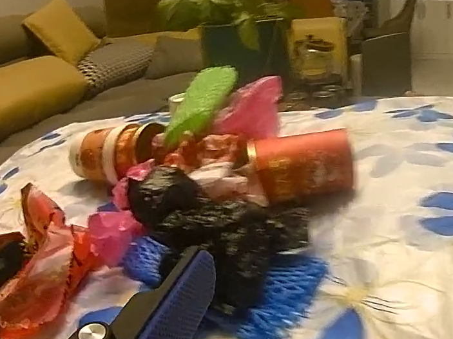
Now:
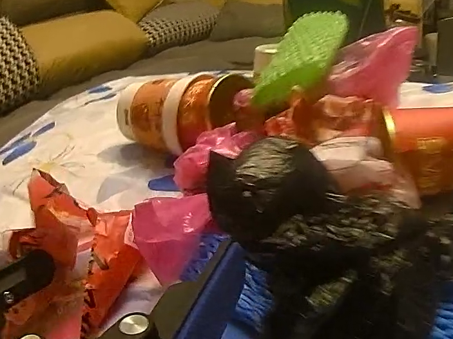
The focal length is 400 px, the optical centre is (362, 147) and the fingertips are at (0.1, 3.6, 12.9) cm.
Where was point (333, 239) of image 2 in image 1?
[197, 223]
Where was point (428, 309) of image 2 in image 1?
[261, 265]
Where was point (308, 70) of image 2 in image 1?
[196, 118]
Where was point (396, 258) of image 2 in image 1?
[238, 234]
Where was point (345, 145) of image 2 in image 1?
[214, 168]
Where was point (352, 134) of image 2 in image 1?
[221, 161]
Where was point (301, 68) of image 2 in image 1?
[191, 117]
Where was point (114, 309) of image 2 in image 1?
[77, 291]
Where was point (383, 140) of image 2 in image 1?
[247, 163]
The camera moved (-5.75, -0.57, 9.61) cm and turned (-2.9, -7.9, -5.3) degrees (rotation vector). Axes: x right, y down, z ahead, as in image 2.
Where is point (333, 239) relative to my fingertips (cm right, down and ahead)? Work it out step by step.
In image 1: (197, 223)
Lens distortion: too large to triangulate
Depth ≈ 12.8 cm
Right of the camera = (x − centre x) × depth ÷ focal length = (333 − 362) × 12.8 ÷ 400 = -0.9 cm
Down from the camera = (y − centre y) × depth ÷ focal length = (239 − 147) × 12.8 ÷ 400 = 2.9 cm
From the fingertips = (right, down, depth) − fingertips = (-0.9, 2.9, 12.8) − (0.1, 3.6, 12.9) = (-1.0, -0.7, -0.1) cm
If I closed now, would that point be between the fingertips? yes
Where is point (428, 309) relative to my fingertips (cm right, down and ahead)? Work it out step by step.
In image 1: (261, 265)
Lens distortion: too large to triangulate
Depth ≈ 13.4 cm
Right of the camera ≈ 2.4 cm
Down from the camera ≈ 5.9 cm
From the fingertips = (right, down, depth) − fingertips = (2.4, 5.9, 13.4) − (0.1, 3.6, 12.9) = (2.3, 2.3, 0.5) cm
If I closed now, would that point be between the fingertips? no
